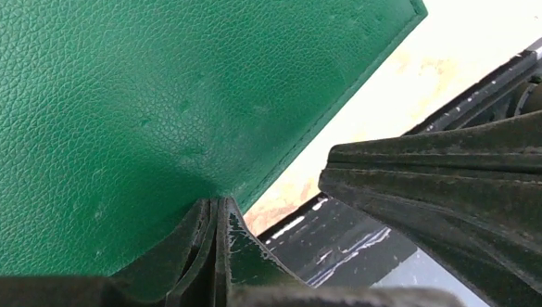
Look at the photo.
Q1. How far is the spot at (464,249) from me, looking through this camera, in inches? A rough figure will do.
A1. 4 inches

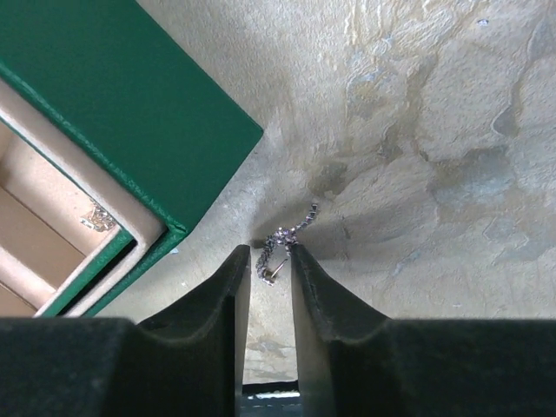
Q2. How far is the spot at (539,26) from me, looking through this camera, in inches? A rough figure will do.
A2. 4 inches

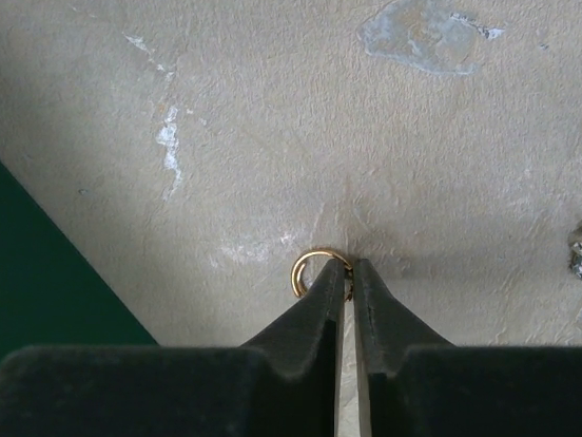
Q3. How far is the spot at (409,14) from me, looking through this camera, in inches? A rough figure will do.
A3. 5 inches

